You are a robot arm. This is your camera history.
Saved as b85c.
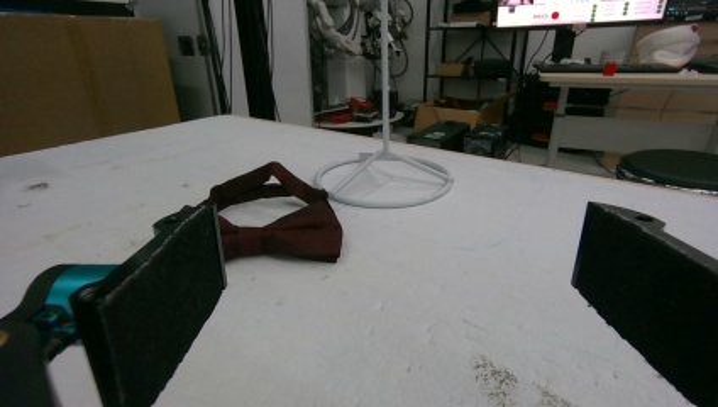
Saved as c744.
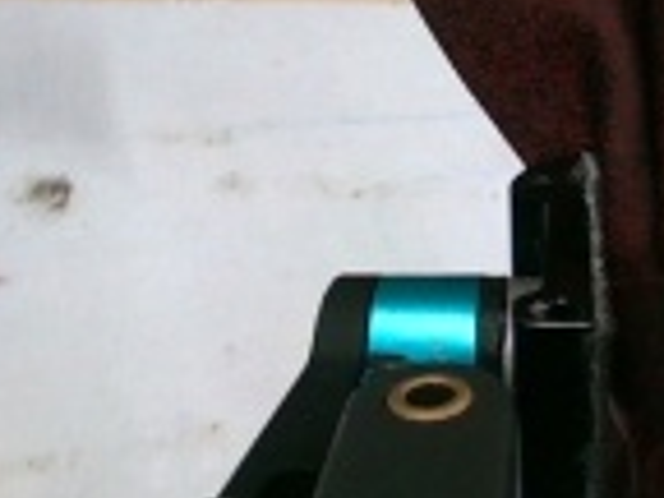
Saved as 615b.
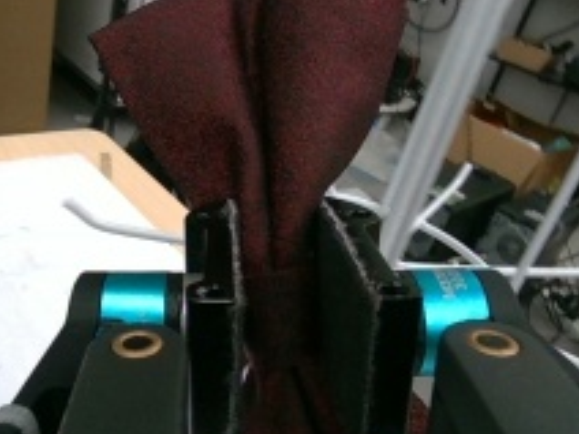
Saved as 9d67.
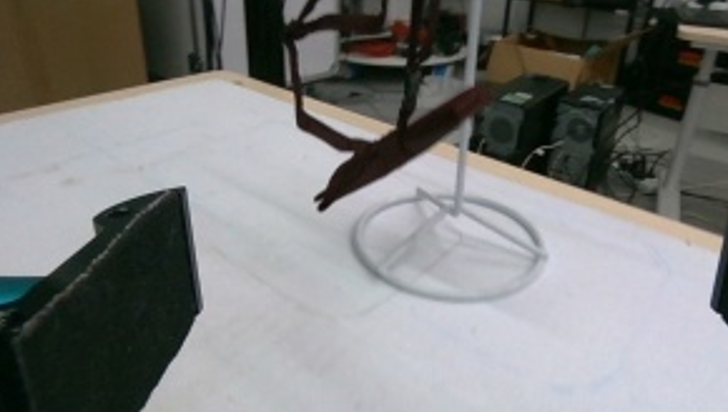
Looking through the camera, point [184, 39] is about ninety-three inches away.
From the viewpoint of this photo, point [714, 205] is seventy-two inches away.
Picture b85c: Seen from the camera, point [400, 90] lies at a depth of one hundred thirty-seven inches.
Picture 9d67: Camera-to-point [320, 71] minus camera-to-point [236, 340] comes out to ninety-eight inches.
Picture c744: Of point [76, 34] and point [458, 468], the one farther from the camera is point [76, 34].
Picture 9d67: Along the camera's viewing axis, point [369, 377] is eleven inches out.
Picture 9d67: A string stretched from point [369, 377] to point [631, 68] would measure one hundred seven inches.
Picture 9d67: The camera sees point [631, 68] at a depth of one hundred inches.
